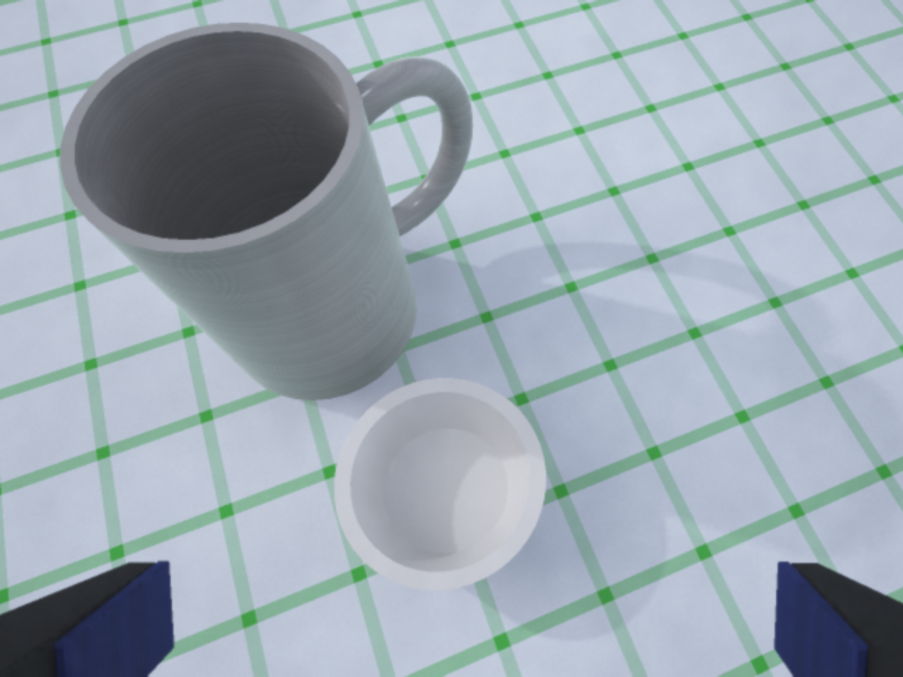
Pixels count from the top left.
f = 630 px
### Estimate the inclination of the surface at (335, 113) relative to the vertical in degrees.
1 degree

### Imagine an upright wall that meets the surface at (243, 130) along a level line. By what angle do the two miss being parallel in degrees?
0 degrees

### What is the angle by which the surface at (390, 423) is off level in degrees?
69 degrees

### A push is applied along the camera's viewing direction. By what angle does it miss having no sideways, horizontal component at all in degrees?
25 degrees

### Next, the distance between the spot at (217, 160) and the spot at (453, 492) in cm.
12cm

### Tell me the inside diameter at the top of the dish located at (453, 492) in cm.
5cm

